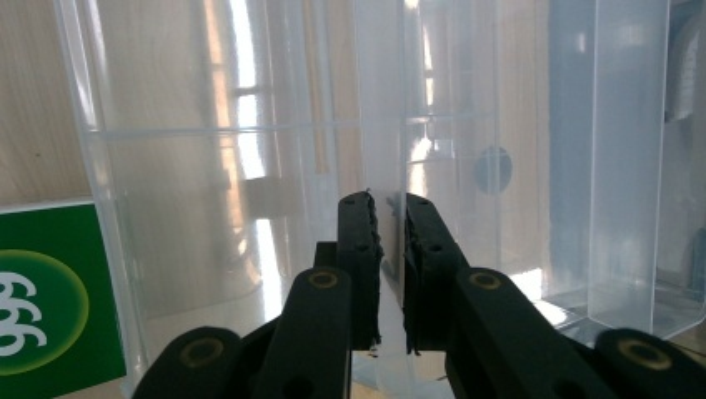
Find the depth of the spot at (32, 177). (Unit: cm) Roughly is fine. 21 cm
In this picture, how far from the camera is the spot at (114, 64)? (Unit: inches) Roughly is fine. 9 in
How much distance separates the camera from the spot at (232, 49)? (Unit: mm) 253 mm
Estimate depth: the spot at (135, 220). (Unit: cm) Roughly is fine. 23 cm
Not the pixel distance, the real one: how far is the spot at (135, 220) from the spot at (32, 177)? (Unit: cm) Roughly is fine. 6 cm
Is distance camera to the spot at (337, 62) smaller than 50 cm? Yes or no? yes
